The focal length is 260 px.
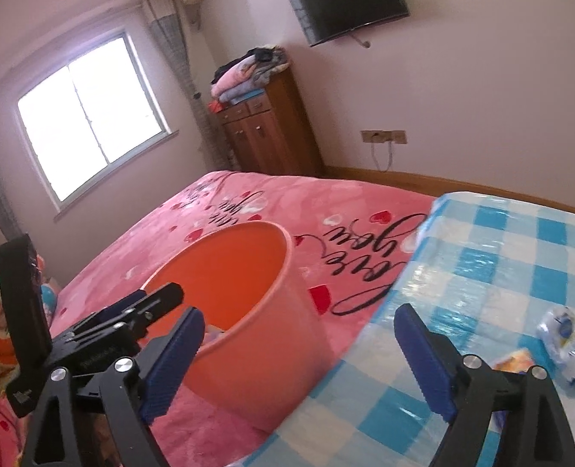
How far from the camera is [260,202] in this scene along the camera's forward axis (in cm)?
93.3

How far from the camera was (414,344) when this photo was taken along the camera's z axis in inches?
3.59

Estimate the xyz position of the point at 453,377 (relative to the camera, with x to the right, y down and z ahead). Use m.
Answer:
(0.053, 0.047, 0.063)

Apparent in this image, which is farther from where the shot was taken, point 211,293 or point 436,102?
point 436,102

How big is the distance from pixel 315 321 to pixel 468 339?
17.4 centimetres

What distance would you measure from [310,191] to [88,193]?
7.555ft

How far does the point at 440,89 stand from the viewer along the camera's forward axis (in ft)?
3.49

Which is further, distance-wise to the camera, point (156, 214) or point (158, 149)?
point (158, 149)

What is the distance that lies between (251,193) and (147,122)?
6.815 feet

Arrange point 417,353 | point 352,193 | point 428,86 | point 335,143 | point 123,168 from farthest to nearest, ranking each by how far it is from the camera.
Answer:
1. point 123,168
2. point 335,143
3. point 428,86
4. point 352,193
5. point 417,353

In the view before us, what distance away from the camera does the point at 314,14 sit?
119.0cm

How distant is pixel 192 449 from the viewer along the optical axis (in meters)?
0.31

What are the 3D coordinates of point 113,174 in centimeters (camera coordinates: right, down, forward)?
(-169.2, -57.1, 211.7)

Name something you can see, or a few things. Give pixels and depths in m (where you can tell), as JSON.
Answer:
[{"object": "blue checked cloth", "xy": [535, 245]}, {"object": "orange wrapper", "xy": [514, 359], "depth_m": 0.161}, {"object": "crushed clear plastic bottle", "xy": [565, 339]}]

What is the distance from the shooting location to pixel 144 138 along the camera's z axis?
231.8 centimetres

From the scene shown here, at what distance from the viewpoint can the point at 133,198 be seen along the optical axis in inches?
89.67

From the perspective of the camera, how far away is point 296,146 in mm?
1968

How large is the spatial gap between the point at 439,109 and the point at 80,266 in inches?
125.34
